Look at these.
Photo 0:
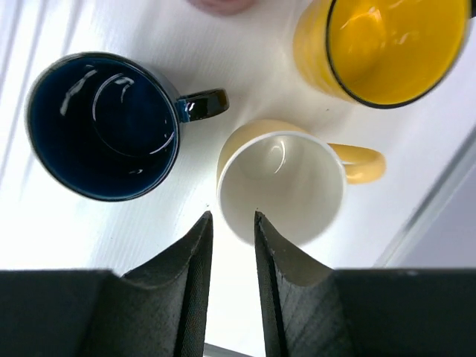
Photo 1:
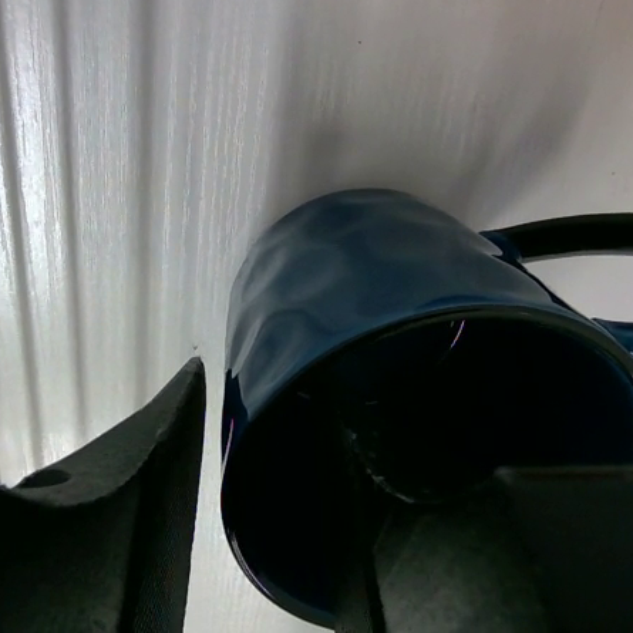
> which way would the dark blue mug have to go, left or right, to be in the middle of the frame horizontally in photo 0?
Right.
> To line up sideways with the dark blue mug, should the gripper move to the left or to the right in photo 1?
Right.
